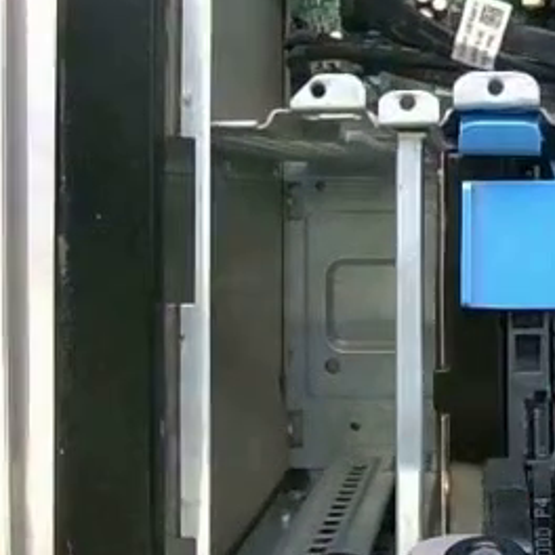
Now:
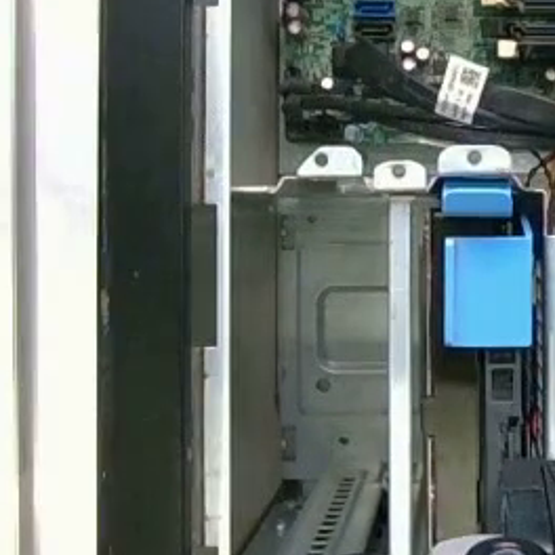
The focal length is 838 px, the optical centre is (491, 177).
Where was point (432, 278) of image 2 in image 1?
[446, 228]
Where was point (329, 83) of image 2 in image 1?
[337, 34]
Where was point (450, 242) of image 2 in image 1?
[468, 186]
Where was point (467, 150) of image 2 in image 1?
[488, 78]
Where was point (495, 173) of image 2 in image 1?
[520, 105]
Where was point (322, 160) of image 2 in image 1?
[319, 91]
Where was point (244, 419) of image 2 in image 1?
[243, 399]
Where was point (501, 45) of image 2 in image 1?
out of view
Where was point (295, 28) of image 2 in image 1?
out of view
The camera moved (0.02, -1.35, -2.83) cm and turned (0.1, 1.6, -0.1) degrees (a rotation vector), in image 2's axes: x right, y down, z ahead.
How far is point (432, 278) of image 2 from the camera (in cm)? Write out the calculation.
In image 1: (446, 228)
Lens distortion: small
With the camera's turn undone = (446, 228) rotated by (-0.1, -1.6, 0.1) degrees = (422, 229)
Disparity in y = 229 - 278 = -49 px
Pixels from centre = 229 - 177 = 52 px
Depth = (focal length × move down - pixels from centre × move ahead) / disparity = (838 × (-1.35) - 52 × (-2.83)) / (-49) = (-1131.3 - (-147.16)) / (-49) = -984.14 / (-49) = 20.1 cm
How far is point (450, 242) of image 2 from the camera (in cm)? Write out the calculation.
In image 1: (468, 186)
Lens distortion: small
With the camera's turn undone = (468, 186) rotated by (-0.1, -1.6, 0.1) degrees = (445, 187)
Disparity in y = 187 - 242 = -55 px
Pixels from centre = 187 - 177 = 10 px
Depth = (focal length × move down - pixels from centre × move ahead) / disparity = (838 × (-1.35) - 10 × (-2.83)) / (-55) = (-1131.3 - (-28.3)) / (-55) = -1103 / (-55) = 20.1 cm
